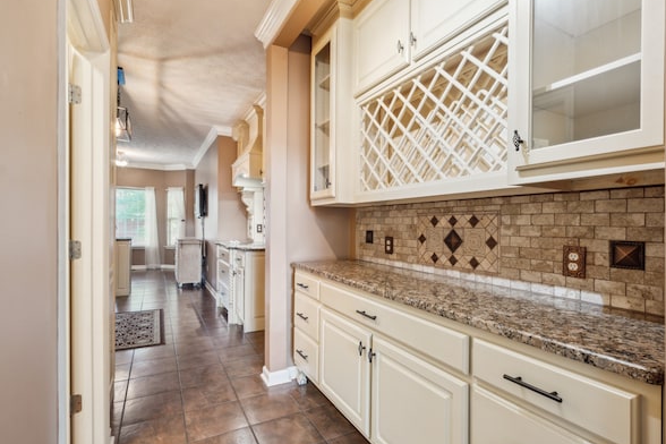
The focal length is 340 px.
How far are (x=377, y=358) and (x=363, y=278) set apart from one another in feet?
1.38

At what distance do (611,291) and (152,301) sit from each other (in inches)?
209

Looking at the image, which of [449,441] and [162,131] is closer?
[449,441]

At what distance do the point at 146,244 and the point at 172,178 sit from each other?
1783 mm

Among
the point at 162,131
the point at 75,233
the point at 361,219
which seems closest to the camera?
the point at 75,233

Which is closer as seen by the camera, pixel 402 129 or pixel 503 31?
pixel 503 31

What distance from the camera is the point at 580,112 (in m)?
1.05

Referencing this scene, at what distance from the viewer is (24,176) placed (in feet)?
2.24

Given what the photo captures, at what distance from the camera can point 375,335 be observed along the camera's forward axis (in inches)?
62.0

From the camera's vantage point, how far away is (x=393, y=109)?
6.27 ft

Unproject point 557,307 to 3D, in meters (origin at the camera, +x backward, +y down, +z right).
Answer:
(-1.18, 0.30, 0.80)

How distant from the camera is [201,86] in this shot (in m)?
3.66

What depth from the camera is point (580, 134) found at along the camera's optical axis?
1.02 metres

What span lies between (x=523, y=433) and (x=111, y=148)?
2156 mm

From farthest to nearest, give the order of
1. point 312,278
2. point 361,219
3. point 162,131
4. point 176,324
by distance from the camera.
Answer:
point 162,131
point 176,324
point 361,219
point 312,278

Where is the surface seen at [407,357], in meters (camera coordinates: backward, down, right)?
(-1.38, 0.56, 0.31)

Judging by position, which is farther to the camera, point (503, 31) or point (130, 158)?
point (130, 158)

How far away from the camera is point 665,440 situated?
62cm

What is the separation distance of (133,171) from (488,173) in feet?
29.8

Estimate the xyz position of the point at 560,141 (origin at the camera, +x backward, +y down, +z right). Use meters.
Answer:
(-1.06, -0.26, 0.72)

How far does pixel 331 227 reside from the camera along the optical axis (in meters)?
2.66

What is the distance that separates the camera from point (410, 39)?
167cm

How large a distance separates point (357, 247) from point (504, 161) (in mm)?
1535
